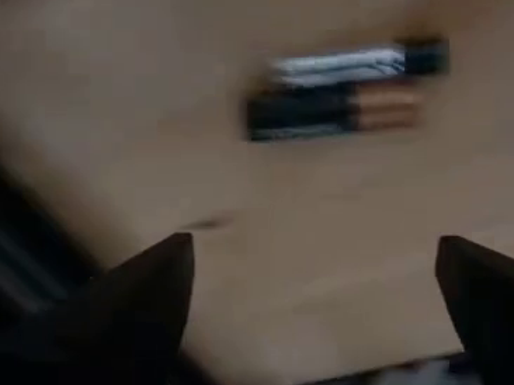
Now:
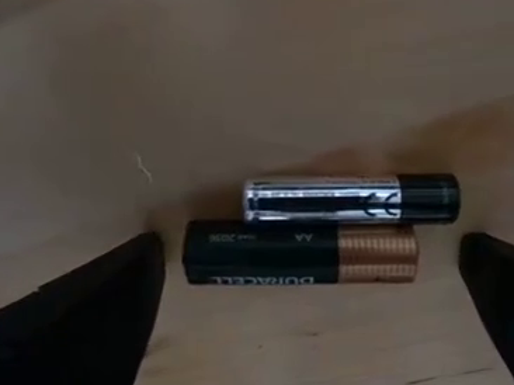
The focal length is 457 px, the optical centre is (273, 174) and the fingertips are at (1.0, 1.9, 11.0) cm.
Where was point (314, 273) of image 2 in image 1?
[338, 122]
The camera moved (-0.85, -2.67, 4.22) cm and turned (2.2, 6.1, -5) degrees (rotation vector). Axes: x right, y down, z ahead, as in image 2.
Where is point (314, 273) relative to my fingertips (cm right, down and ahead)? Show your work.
In image 1: (338, 122)
Lens distortion: small
Corrected for the turn = (338, 122) rotated by (-2.2, -6.1, 5) degrees = (292, 144)
Shift in y = 144 − 273 = -129 px
Pixels from centre = 144 − 174 = -30 px
Depth = (focal length × move down − pixels from centre × move ahead) / shift = (457 × (-2.67) − (-30) × 4.22) / (-129) = (-1220.19 − (-126.6)) / (-129) = -1093.59 / (-129) = 8.5 cm
Right of the camera = (x − centre x) × depth / focal length = (314 − 273) × 8.5 / 457 = 0.8 cm
Down from the camera = (y − centre y) × depth / focal length = (273 − 174) × 8.5 / 457 = 1.8 cm
From the fingertips = (right, down, depth) − fingertips = (0.8, 1.8, 8.5) − (1.0, 1.9, 11.0) = (-0.2, -0.1, -2.5) cm
Would the fingertips close on that exact spot? yes
